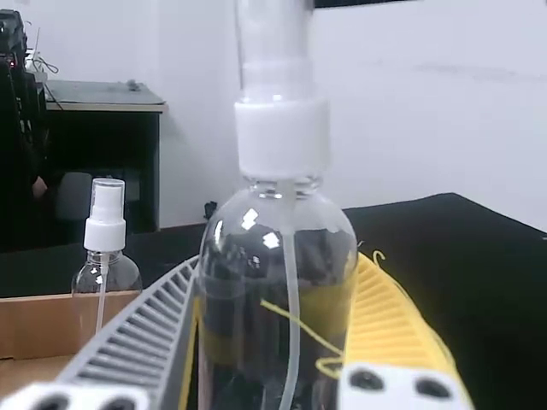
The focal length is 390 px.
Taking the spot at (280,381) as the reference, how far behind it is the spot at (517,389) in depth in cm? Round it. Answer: 21 cm
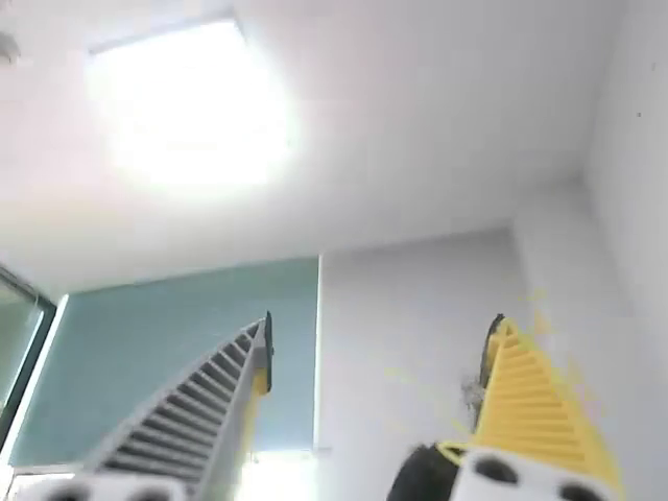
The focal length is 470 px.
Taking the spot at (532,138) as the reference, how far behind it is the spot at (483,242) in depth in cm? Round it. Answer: 24 cm
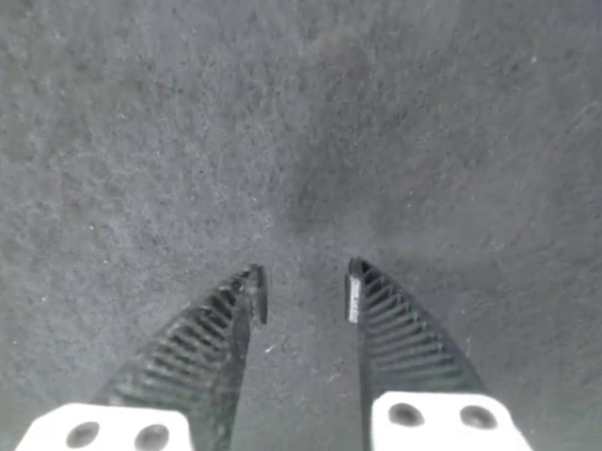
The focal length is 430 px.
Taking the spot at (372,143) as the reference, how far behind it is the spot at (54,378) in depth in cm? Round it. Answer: 4 cm
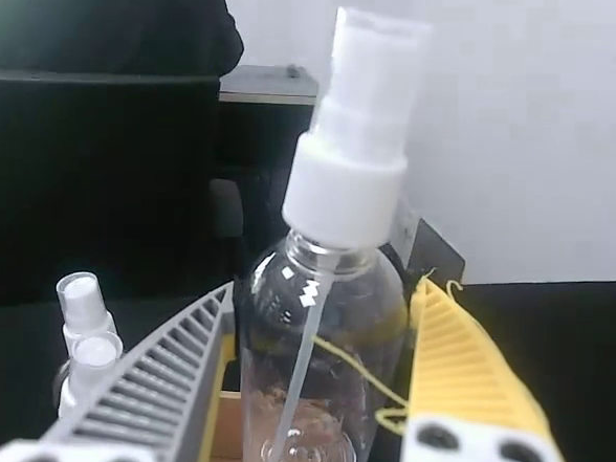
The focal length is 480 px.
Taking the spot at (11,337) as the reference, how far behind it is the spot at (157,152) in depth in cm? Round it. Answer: 17 cm
